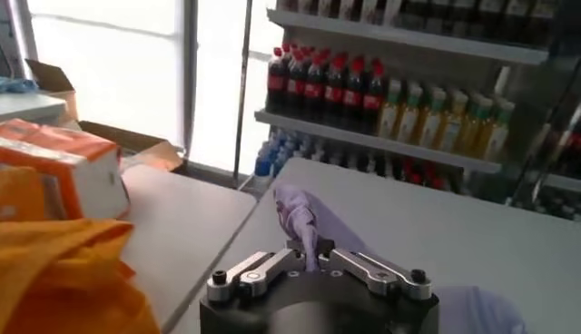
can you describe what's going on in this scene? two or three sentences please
a black and silver gripper is pinching a piece of light purple cloth over a pale table. there's orange fabric and an orange and white package off to the left, with some open cardboard boxes behind. in the background, shelves are stocked with rows of bottled drinks in front of a bright window area.
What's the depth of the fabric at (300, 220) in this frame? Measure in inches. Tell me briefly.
About 9.8 inches from the camera.
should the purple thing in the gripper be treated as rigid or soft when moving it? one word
soft
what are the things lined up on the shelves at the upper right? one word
bottles
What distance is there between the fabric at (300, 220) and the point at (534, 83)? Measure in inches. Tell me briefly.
Roughly 44.7 inches in a straight line.
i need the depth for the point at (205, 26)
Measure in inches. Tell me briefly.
66.9 inches from the camera.
